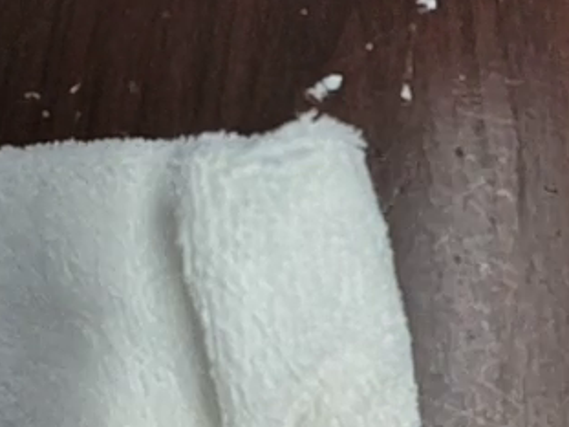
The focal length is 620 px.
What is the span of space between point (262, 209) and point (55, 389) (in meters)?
0.049

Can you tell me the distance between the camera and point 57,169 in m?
0.107

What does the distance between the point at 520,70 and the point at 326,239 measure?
6.6 centimetres

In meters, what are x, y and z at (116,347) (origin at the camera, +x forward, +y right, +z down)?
(0.101, -0.029, 0.022)

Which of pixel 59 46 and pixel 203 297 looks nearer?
pixel 203 297

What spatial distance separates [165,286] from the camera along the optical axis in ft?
0.332

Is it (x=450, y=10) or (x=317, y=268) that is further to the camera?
(x=450, y=10)

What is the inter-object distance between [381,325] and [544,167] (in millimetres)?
55

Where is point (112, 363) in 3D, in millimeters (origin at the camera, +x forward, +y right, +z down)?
(101, -30, 25)

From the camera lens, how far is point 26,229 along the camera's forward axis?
10.5 centimetres

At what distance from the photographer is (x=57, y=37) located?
12.4cm

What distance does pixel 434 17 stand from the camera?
0.419 feet

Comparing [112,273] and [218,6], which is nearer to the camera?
[112,273]

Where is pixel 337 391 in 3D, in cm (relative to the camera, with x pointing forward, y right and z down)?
(8.8, 0.8, 2.6)

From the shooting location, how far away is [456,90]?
0.405 ft

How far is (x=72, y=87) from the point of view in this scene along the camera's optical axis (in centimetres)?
12.1

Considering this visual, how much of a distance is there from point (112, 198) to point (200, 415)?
3.9 centimetres

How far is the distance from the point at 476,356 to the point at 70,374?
0.244 ft

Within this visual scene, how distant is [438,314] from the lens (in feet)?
0.366

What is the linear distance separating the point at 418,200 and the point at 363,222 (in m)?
0.024

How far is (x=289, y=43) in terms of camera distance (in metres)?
0.125
